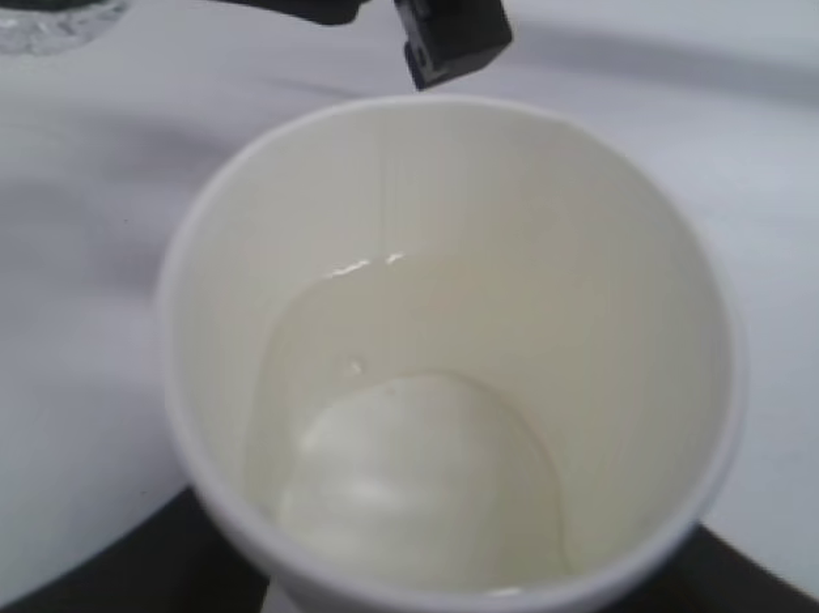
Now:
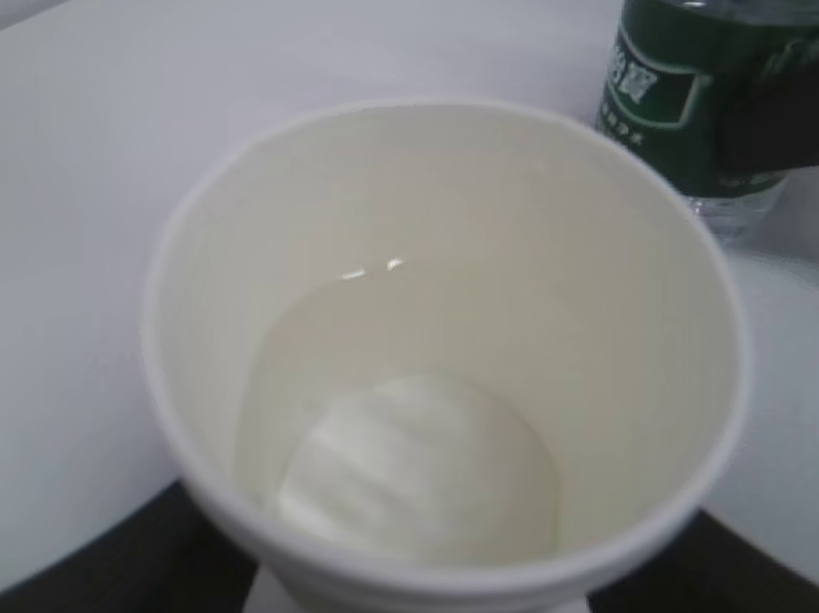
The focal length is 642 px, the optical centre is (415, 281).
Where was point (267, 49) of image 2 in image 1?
out of view
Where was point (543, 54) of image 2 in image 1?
[166, 116]
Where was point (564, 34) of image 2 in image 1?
[193, 89]
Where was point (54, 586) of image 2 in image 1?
on the gripper
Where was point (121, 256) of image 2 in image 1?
out of view
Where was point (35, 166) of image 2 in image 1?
out of view
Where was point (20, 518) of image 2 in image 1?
out of view
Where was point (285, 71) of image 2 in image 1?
out of view
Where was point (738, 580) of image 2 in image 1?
on the gripper
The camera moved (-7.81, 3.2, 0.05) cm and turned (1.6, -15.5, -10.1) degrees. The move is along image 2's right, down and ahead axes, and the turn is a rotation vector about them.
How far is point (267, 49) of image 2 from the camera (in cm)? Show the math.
Same point in image 1: out of view, so can't triangulate
Depth by eye ≈ 31.9 cm
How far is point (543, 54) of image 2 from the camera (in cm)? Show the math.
Same point in image 1: (166, 116)
Lens distortion: small
With the camera's turn undone = (166, 116) rotated by (-1.6, 15.5, 10.1) degrees = (380, 120)
Parallax in x = 380 - 543 = -163 px
Pixels from centre = 380 - 415 = -35 px
Depth = (focal length · move right - pixels from centre · move ahead) / parallax = (642 · (-7.81) - (-35) · 0.05) / (-163) = (-5014.02 - (-1.75)) / (-163) = -5012.27 / (-163) = 30.8 cm
